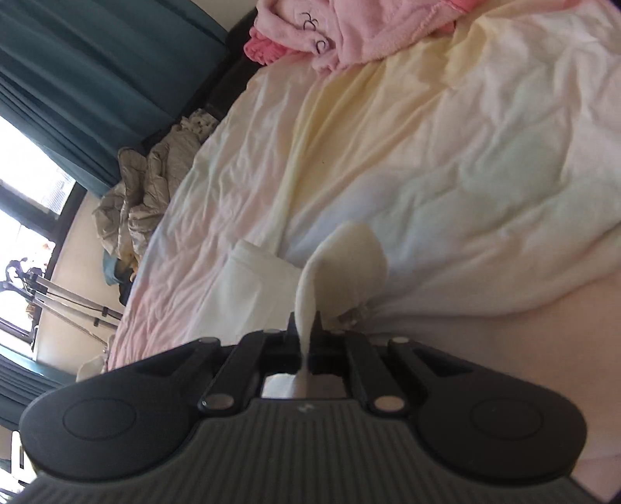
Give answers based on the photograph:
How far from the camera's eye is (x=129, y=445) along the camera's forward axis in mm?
37

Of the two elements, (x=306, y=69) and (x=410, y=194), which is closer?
(x=410, y=194)

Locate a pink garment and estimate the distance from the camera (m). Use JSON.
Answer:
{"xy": [349, 30], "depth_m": 0.314}

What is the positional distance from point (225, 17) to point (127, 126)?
86.6cm

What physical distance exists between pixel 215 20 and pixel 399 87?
1.759 meters

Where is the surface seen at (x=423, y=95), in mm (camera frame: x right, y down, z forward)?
(118, -152, 239)

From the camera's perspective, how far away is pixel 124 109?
119.1 cm

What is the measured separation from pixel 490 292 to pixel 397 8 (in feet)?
1.142

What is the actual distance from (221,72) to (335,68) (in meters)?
1.418

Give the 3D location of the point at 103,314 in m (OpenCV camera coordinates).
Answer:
(-0.936, 0.300, 1.095)

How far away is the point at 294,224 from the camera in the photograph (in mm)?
285

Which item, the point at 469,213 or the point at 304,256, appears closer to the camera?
the point at 469,213

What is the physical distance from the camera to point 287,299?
0.210 metres

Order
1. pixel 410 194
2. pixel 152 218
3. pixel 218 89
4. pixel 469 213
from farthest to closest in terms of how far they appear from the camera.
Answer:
pixel 152 218 > pixel 218 89 > pixel 410 194 > pixel 469 213

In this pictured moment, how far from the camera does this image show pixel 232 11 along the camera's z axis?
1.187m

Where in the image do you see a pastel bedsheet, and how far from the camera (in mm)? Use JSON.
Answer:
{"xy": [427, 135], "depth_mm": 220}

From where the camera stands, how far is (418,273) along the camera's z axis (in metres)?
0.177

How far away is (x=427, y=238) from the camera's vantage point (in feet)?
0.607

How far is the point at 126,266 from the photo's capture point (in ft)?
3.846
